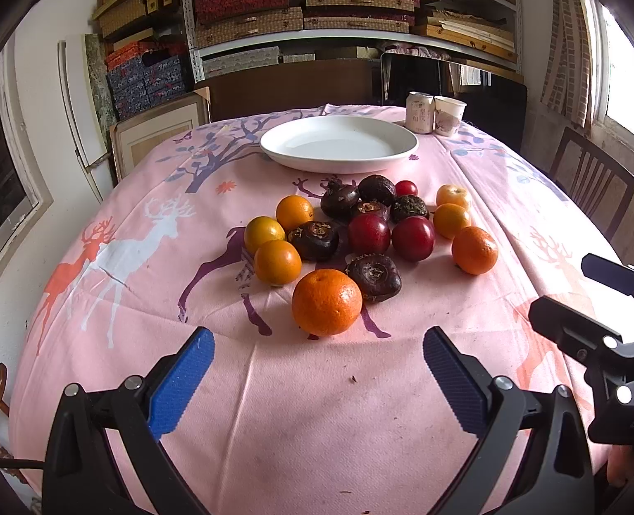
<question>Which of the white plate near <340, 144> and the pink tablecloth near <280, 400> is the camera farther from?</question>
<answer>the white plate</answer>
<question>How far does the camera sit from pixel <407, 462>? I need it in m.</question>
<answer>0.102 m</answer>
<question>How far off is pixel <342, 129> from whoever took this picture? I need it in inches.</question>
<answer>18.3 in</answer>
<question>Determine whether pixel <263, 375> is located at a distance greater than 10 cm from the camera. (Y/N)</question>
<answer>Y</answer>
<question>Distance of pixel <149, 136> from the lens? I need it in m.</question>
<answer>1.033 m</answer>
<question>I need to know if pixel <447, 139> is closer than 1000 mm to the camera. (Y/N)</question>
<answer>Y</answer>
